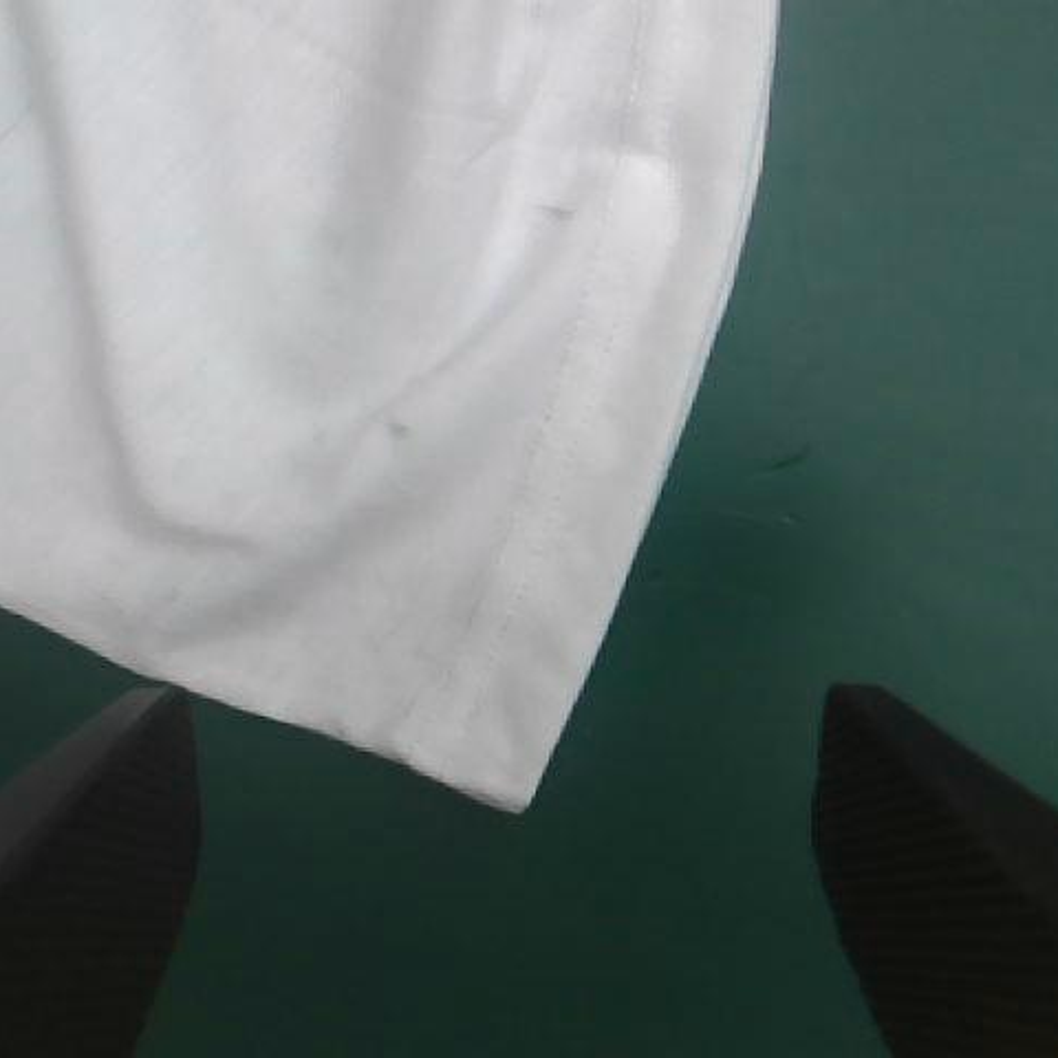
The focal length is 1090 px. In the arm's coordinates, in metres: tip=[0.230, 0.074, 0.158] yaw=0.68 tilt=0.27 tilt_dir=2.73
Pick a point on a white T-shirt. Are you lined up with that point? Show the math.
White T-shirt: pixel (256, 340)
Going straight down, the gripper lands at: (550, 596)
Offset right in the picture ≈ -0.056 m
Offset up in the picture ≈ 0.047 m
Picture right, in the arm's axes = (cos(yaw), sin(yaw)) = (cos(0.68), sin(0.68)) = (0.778, 0.629)
Picture up, in the arm's axes = (-sin(yaw), cos(yaw)) = (-0.629, 0.778)
Move = offset right × picture right + offset up × picture up = -0.056 × (0.778, 0.629) + 0.047 × (-0.629, 0.778) = (-0.073, 0.001) m
Target = tip + move = (0.230, 0.074) + (-0.073, 0.001) = (0.157, 0.075) m
Distance to move = √((-0.073)² + 0.001²) = 0.073 m
Lined up (within 0.02 m)? 0.073 ≥ 0.02, so no
